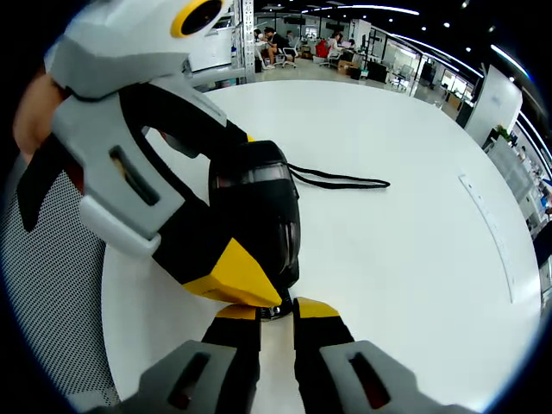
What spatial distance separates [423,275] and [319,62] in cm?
512.5

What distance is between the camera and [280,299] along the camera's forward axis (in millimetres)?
88

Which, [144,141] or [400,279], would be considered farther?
[400,279]

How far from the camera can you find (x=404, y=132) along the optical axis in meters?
0.277

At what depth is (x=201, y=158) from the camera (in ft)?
0.697

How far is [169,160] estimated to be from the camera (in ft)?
0.699

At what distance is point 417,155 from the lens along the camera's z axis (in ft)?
0.764

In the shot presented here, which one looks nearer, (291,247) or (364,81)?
(291,247)

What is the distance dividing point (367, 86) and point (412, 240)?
0.578 meters

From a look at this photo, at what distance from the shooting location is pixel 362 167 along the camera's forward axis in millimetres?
204

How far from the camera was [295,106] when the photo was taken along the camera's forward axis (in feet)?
0.978

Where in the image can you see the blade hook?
[276,307]

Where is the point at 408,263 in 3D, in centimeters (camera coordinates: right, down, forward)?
(12.2, 4.7, 13.5)

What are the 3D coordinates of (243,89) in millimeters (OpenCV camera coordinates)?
(-86, -305, 367)

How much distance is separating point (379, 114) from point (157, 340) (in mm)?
503

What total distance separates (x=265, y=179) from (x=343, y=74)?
14.660ft

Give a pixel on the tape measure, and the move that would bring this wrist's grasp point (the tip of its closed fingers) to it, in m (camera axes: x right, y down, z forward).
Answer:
(260, 216), offset (-0.012, -0.060, -0.047)

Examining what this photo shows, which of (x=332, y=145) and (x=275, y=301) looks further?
(x=332, y=145)

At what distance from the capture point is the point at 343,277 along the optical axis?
0.432 feet
